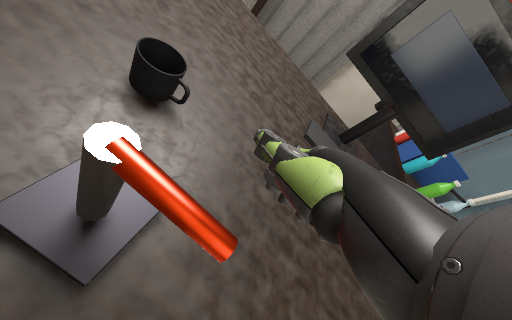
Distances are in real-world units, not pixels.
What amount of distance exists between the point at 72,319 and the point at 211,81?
590 mm

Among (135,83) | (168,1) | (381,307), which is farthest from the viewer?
(168,1)

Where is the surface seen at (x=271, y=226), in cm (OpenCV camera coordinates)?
(4.0, 16.9, 51.1)

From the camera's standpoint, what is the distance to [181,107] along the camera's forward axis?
504 mm

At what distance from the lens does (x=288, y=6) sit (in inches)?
89.45

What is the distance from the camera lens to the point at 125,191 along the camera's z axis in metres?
0.32

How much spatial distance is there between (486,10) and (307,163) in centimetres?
105.2

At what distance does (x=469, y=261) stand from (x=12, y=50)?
0.57m

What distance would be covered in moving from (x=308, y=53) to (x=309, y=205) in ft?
9.13

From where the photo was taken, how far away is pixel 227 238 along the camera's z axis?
188 mm

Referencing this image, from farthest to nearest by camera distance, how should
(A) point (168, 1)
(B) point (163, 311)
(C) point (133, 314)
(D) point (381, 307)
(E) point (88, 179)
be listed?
(A) point (168, 1) → (B) point (163, 311) → (C) point (133, 314) → (E) point (88, 179) → (D) point (381, 307)

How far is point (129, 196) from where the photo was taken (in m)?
0.32

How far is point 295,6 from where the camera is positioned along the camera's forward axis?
7.375 ft

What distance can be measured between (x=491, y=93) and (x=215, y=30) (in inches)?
43.00

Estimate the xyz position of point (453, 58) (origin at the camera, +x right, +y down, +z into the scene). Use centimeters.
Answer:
(74.3, -38.2, 75.4)

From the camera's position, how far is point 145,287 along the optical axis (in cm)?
30.1

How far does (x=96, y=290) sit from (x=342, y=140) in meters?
1.08

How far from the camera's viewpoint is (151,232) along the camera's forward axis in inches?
13.33

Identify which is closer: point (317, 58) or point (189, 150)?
point (189, 150)

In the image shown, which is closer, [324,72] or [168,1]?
[168,1]

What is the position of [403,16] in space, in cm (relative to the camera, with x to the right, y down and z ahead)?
(55.9, -54.4, 76.0)

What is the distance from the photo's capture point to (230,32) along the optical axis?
34.10 inches

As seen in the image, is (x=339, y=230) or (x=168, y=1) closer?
(x=339, y=230)
